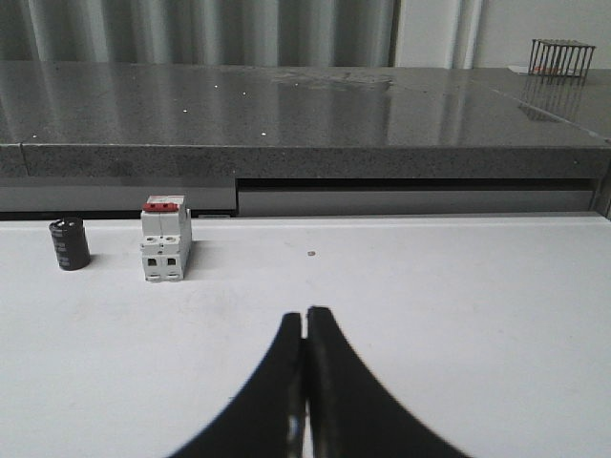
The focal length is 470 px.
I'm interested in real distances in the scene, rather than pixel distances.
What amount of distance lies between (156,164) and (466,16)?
843mm

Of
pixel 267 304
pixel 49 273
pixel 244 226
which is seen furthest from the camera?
pixel 244 226

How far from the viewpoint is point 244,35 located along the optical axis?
104.5 centimetres

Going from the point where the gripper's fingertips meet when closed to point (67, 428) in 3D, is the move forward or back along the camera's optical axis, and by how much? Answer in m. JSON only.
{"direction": "forward", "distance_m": 0.189}

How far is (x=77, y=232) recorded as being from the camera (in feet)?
1.512

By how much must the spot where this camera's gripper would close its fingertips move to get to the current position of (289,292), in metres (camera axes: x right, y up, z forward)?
(-0.015, -0.039, 0.331)

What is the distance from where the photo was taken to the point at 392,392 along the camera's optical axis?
34.0 cm

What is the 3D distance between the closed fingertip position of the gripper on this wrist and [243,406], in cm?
4.4

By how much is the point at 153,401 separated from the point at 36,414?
0.075 metres

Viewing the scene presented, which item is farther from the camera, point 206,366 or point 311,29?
point 311,29

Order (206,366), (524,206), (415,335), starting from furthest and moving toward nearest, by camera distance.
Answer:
(524,206) > (415,335) > (206,366)

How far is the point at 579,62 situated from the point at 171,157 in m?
0.993

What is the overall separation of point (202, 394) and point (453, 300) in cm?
24.3

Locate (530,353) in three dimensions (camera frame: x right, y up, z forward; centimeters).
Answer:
(18.3, -10.9, 38.1)

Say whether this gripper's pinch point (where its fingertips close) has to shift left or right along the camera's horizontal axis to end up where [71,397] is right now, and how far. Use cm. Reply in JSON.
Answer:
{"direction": "left", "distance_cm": 16.3}

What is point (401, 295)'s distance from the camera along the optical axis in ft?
1.471

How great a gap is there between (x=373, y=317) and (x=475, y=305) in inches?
3.90

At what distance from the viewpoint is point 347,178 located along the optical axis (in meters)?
0.594

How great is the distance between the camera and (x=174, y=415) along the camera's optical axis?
1.041 feet

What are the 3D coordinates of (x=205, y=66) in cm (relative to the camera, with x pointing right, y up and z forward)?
(-20.9, 32.8, 102.3)

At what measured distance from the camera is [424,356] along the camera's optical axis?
1.228 feet

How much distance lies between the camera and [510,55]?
1.112 metres

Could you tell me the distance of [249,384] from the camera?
8.1 cm

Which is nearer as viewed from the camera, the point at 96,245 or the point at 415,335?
the point at 415,335

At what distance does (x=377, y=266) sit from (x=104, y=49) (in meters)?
0.840

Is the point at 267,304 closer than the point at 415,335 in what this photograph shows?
No

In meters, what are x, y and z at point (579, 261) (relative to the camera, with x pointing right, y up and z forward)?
(0.300, -0.048, 0.513)
